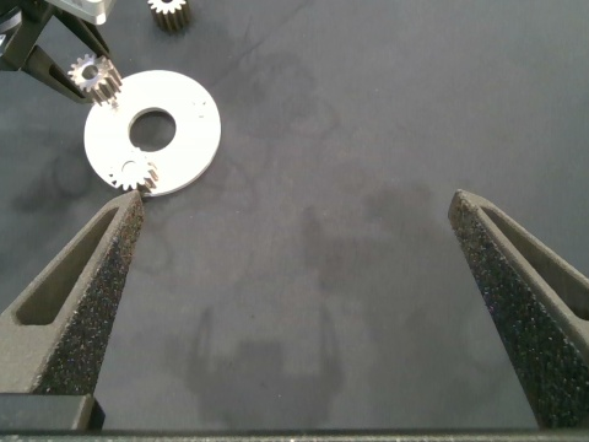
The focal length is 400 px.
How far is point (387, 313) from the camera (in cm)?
35.7
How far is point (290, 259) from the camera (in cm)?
37.2
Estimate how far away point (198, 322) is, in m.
0.36
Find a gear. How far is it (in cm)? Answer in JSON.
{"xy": [95, 74], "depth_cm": 35.2}
